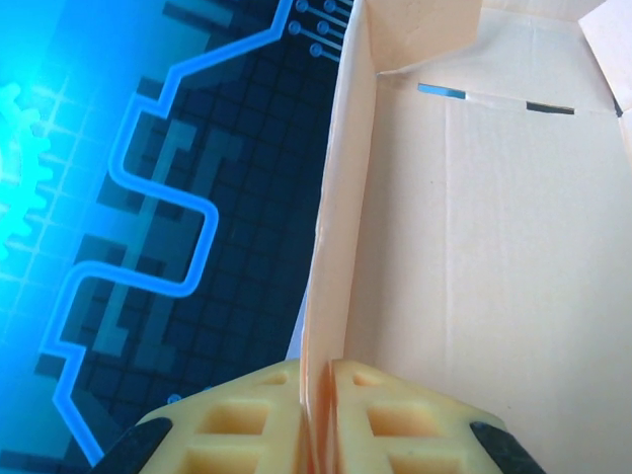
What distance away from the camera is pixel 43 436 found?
1.520ft

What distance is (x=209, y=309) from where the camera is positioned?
518mm

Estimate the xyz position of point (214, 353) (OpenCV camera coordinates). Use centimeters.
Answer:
(-13.4, 15.4, 51.7)

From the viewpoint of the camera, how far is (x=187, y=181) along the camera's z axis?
1.698 feet

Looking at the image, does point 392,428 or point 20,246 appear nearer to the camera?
point 392,428

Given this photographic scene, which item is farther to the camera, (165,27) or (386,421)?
(165,27)

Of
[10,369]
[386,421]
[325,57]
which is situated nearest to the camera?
[386,421]

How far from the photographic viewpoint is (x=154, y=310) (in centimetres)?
50.1

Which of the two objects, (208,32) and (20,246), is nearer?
(20,246)

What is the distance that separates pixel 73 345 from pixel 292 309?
0.898 ft

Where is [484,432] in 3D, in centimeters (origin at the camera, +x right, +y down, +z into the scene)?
(2.6, 3.0, 6.1)

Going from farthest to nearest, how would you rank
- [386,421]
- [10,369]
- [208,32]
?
[208,32] > [10,369] > [386,421]

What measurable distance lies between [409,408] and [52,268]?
52.5 cm

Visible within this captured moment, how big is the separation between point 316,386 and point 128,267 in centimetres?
48.1

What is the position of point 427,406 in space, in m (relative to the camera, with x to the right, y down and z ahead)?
(0.020, 0.030, 0.069)

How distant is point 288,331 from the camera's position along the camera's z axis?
54.4 centimetres

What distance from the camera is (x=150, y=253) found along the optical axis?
50.2 cm

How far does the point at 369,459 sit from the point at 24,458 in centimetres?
58.0

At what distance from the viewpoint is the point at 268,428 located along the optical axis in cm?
6.2

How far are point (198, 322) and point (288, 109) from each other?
316 millimetres

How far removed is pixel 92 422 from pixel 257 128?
429mm

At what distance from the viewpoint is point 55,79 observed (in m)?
0.481

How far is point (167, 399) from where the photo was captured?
50.0 cm
